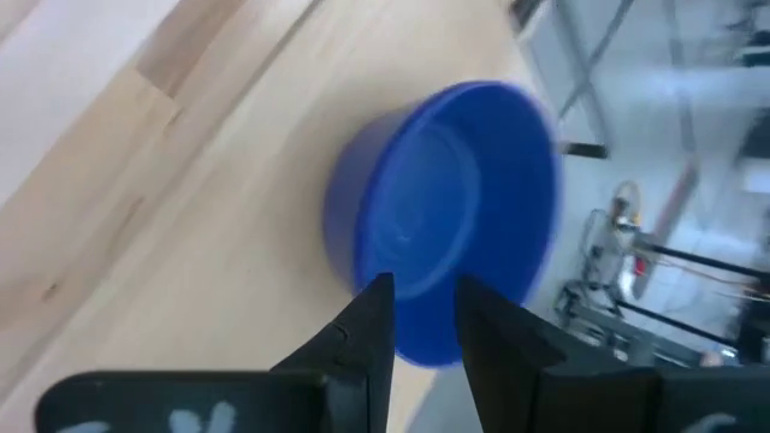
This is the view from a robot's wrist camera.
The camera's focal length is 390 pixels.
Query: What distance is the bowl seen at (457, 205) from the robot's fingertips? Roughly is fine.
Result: 4 inches
